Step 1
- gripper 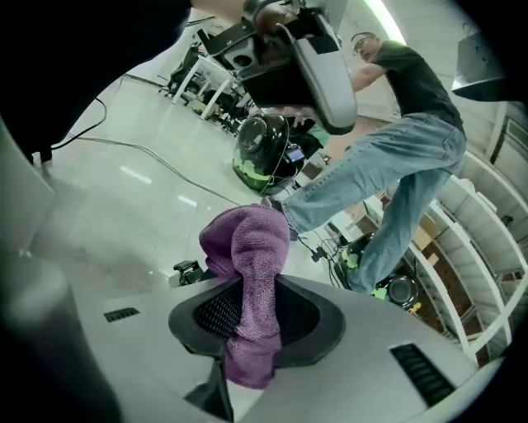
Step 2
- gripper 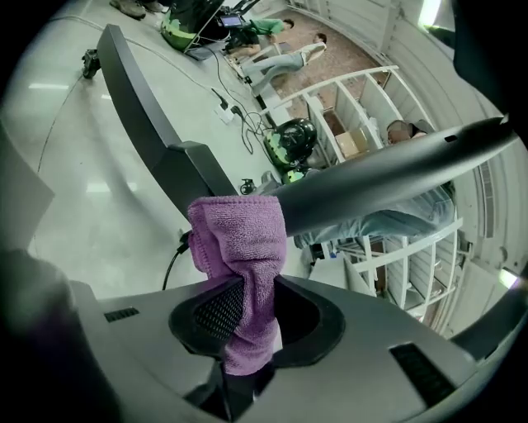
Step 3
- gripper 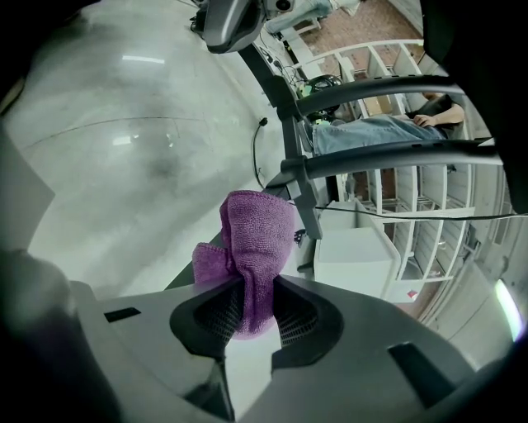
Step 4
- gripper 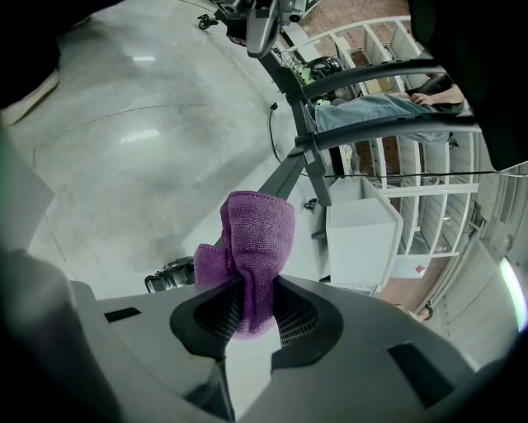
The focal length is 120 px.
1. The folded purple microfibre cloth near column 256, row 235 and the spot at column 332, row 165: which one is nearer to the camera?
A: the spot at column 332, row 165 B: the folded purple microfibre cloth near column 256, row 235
B
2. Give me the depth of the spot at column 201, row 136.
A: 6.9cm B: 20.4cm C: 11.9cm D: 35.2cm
B
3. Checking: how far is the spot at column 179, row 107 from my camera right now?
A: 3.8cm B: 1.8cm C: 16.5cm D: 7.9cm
C
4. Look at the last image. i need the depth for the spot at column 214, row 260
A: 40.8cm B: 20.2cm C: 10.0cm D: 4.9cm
C
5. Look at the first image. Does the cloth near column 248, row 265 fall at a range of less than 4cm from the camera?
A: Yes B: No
B
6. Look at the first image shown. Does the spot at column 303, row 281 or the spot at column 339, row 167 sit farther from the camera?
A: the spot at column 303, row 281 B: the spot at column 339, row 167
B
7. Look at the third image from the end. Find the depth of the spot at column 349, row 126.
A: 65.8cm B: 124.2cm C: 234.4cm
B
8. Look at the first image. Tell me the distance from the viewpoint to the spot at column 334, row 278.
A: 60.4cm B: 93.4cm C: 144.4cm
A
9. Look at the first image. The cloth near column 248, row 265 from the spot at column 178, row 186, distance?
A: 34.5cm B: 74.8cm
A
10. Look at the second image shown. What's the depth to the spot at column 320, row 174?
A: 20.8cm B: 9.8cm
B
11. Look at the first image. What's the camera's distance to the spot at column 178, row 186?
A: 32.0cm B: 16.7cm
A
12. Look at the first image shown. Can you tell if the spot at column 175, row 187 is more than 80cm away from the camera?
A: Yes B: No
B
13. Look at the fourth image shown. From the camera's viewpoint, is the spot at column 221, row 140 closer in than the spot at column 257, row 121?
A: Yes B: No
A
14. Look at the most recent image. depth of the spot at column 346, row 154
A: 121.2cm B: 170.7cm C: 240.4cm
A
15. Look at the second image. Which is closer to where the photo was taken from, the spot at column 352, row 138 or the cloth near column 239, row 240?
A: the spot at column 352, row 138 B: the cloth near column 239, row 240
B
